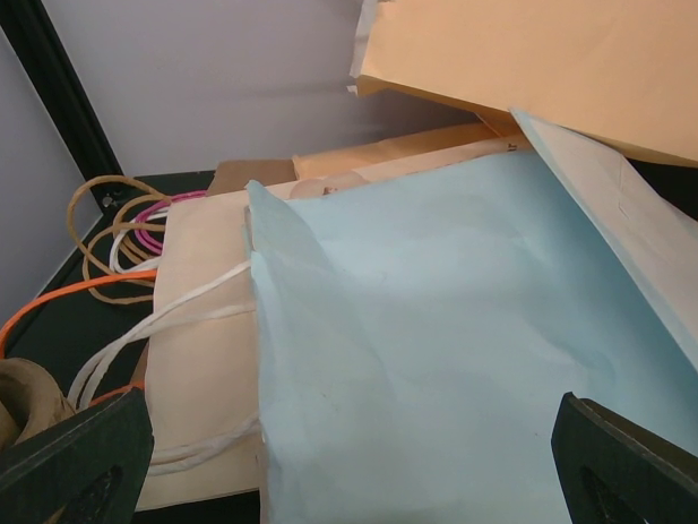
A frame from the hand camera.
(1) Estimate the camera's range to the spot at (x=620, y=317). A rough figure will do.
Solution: 0.21 m
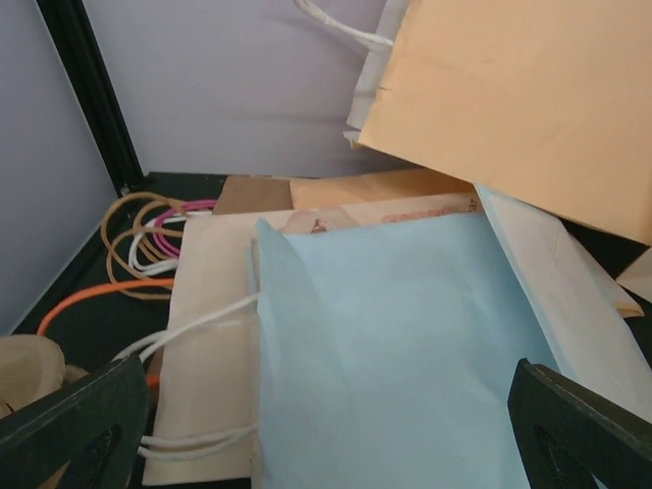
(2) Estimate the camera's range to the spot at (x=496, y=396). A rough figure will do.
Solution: 0.23 m
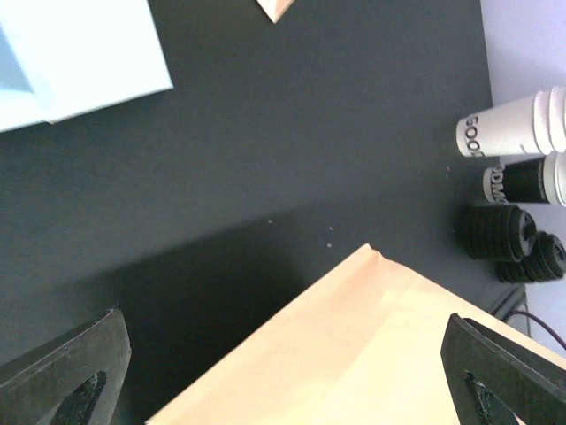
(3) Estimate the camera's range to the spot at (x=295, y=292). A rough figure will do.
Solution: 0.33 m
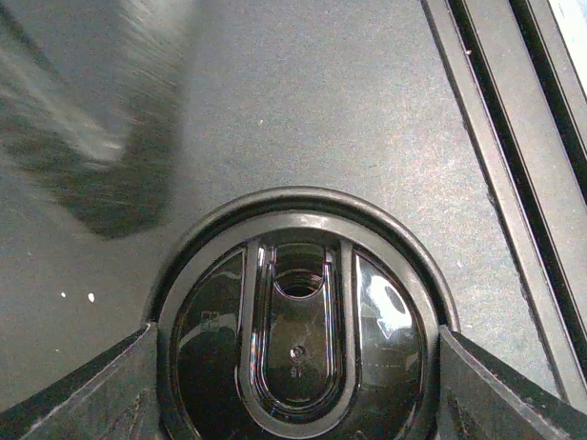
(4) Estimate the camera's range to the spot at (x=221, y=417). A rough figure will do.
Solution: 0.09 m
